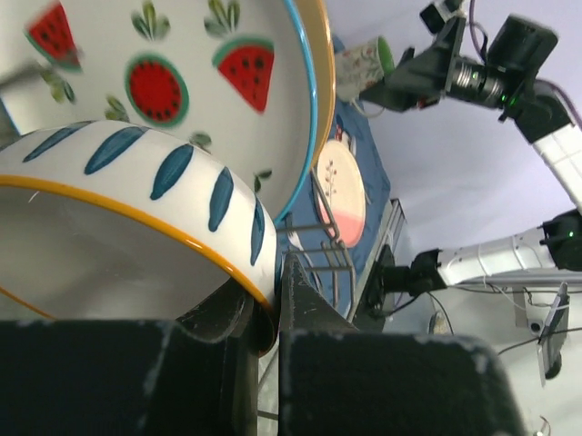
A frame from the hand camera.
Depth ordering question: pixel x=336, y=185 in front of pixel x=260, y=113 relative to the camera? (yes/no)
no
Depth reading at pixel x=573, y=199?
550mm
Which is further into the scene, pixel x=187, y=83 or pixel x=306, y=46?
pixel x=187, y=83
